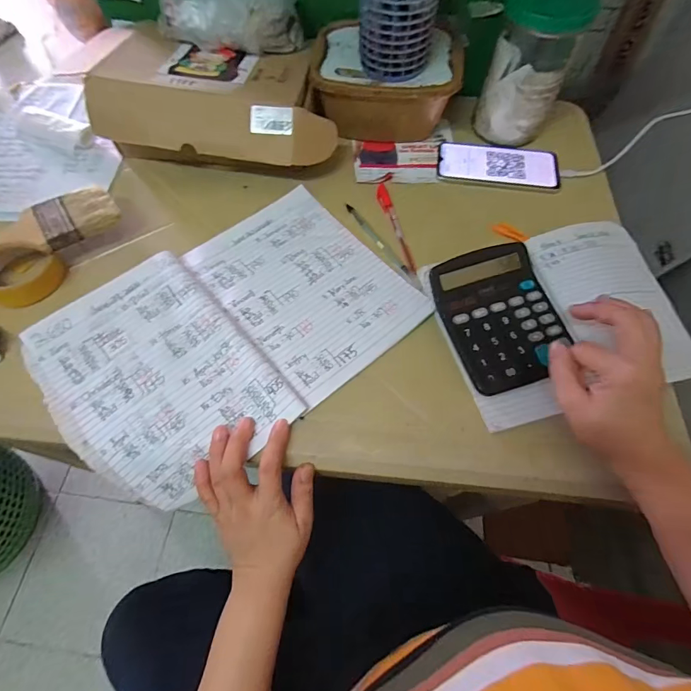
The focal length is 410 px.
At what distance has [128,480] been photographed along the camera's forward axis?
0.385 meters

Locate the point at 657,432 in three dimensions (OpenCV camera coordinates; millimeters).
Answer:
(248, 69, 337)

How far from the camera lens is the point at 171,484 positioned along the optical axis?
388 mm

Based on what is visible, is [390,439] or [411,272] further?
[411,272]

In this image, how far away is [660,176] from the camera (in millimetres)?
947

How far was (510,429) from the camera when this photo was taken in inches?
15.43

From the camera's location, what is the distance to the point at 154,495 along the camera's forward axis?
1.278ft

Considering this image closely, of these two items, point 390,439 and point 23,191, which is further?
point 23,191

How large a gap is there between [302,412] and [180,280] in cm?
20.2

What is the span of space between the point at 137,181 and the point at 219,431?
0.389 metres

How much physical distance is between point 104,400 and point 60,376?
54 mm

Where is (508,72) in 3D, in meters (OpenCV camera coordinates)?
(0.202, -0.341, 0.509)

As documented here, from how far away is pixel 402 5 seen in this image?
1.428 feet

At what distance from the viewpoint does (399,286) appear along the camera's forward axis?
1.544 feet

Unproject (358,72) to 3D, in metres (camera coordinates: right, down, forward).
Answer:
(0.016, -0.348, 0.514)

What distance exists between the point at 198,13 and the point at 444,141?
1.210 feet

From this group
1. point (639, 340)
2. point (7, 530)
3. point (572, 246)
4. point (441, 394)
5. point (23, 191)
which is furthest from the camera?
point (7, 530)

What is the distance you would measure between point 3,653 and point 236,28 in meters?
1.238

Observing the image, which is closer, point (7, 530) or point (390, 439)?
point (390, 439)

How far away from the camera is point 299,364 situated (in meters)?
0.427

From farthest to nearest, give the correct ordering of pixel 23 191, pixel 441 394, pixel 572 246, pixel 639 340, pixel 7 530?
pixel 7 530
pixel 23 191
pixel 572 246
pixel 441 394
pixel 639 340

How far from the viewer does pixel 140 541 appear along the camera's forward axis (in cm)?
97.3

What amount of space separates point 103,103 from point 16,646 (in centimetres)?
107.5
